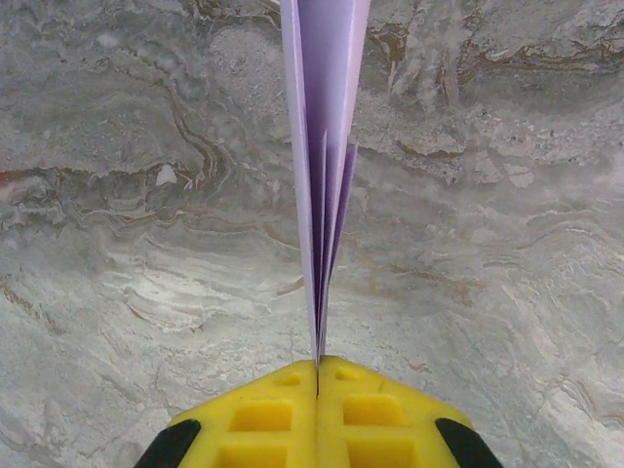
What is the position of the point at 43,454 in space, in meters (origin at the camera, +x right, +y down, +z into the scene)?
(-0.223, 0.182, 0.311)

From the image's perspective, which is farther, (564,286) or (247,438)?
(564,286)

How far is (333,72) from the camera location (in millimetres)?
86

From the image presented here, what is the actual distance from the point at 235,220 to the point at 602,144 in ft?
0.74

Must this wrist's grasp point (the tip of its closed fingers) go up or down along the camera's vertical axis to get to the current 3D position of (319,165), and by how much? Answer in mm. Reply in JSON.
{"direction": "up", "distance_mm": 51}

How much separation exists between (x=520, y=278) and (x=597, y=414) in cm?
7.0

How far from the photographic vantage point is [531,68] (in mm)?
215

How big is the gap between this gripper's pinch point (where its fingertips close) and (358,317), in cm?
13.9

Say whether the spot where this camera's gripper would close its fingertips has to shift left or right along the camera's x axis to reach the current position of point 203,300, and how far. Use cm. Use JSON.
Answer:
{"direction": "left", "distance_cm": 8.1}

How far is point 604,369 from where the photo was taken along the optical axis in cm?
17.9

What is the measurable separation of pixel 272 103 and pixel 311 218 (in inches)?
8.68

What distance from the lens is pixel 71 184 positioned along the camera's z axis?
1.174 feet

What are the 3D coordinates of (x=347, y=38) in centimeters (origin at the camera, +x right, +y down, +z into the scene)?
(0.8, -4.4, 8.5)

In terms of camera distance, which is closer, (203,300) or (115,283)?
(203,300)

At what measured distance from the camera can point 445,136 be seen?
0.748 feet

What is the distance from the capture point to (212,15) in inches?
12.75

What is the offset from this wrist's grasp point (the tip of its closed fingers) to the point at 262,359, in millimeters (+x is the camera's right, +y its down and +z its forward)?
(-34, 46, 156)

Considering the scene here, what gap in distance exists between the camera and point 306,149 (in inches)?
3.39

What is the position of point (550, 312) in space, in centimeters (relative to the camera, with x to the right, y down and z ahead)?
(12.0, 4.0, 19.1)

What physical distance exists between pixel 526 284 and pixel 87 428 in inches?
13.09

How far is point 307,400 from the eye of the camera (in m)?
0.07

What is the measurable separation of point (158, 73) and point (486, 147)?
282mm

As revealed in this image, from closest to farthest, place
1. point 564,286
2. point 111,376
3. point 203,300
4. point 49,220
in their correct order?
point 564,286, point 203,300, point 111,376, point 49,220

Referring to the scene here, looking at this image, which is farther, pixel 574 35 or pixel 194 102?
pixel 194 102

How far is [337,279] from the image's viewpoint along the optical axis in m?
0.24

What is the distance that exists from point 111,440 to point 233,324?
5.45 inches

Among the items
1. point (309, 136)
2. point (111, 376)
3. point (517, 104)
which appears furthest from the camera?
point (111, 376)
